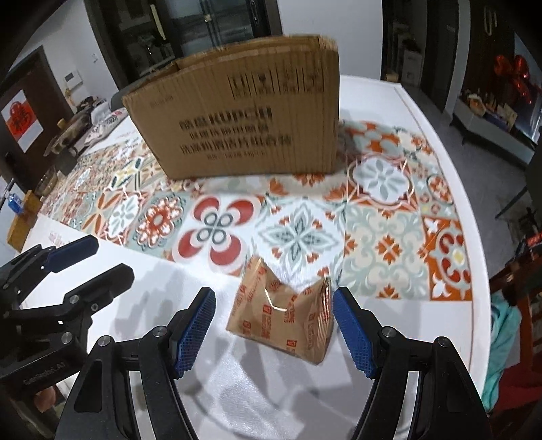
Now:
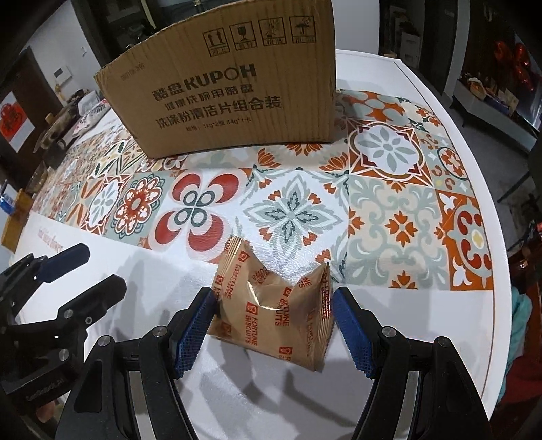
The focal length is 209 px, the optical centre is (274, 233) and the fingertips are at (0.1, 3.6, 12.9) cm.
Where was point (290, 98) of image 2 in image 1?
[299, 138]
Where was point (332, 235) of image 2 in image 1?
[331, 255]
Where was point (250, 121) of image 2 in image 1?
[264, 154]
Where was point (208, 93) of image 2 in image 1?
[229, 129]
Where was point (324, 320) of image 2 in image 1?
[324, 322]
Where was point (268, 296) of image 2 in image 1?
[279, 300]
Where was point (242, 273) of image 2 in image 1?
[261, 283]
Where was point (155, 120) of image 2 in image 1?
[179, 146]
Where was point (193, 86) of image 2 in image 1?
[216, 121]
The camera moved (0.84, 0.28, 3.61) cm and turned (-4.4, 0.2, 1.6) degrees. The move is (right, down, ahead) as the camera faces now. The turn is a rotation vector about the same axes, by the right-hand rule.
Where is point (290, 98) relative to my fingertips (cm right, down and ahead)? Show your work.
Match in image 1: (299, 138)
Lens distortion: too large to triangulate
Depth by eye ≈ 15.0 cm
Right of the camera ≈ 1.3 cm
Down from the camera ≈ -11.4 cm
Offset = (right, down, depth) − fingertips = (1.3, -11.4, 15.0) − (0.1, 3.6, 12.9) = (1.2, -15.0, 2.1) cm
Between the fingers? no
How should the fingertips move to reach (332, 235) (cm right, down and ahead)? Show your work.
Match in image 1: (331, 255)
Lens distortion: small
Corrected for the turn = (331, 255) rotated by (4.4, -0.2, -1.6) degrees = (330, 237)
Shift in x = 330 − 332 = -2 px, too small to triangulate
Depth by eye ≈ 15.1 cm
Right of the camera = (x − centre x) × depth ÷ focal length = (332 − 274) × 15.1 ÷ 209 = 4.2 cm
Down from the camera = (y − centre y) × depth ÷ focal length = (235 − 233) × 15.1 ÷ 209 = 0.1 cm
Offset = (right, down, depth) − fingertips = (4.2, 0.1, 15.1) − (0.1, 3.6, 12.9) = (4.1, -3.5, 2.2) cm
Between the fingers? no
